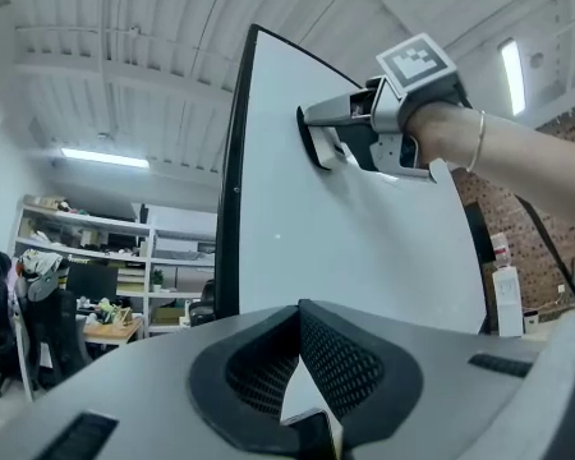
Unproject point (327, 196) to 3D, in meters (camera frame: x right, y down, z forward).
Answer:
(0.055, -0.046, 0.255)

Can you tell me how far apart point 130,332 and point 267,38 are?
2.022 m

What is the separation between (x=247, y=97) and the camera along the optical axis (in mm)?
228

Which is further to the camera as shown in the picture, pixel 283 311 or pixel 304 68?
pixel 304 68

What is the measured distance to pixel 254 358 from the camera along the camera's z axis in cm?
7.5

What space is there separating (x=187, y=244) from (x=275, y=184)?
135.61 inches

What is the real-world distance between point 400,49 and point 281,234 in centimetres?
23.3

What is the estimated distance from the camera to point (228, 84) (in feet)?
4.905

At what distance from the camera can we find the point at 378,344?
6.5 cm

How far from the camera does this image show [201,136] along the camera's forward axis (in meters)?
2.090

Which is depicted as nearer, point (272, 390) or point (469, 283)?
point (272, 390)

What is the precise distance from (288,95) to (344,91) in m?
0.228

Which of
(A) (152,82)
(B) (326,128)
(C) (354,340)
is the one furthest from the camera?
(A) (152,82)

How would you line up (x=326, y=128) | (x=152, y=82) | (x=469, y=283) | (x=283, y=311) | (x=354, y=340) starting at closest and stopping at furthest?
(x=354, y=340), (x=283, y=311), (x=326, y=128), (x=469, y=283), (x=152, y=82)

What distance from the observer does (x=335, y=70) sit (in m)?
0.424

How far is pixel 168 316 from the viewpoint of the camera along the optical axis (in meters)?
2.122

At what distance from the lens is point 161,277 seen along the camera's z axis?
2.228 meters

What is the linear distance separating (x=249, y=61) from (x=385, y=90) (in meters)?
0.242

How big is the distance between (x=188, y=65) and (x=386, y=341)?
6.784ft

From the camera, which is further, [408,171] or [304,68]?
[304,68]

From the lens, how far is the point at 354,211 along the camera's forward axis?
0.277m

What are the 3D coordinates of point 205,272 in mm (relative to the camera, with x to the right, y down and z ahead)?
(-1402, 743, 3151)

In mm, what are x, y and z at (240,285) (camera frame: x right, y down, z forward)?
(-41, 49, 166)
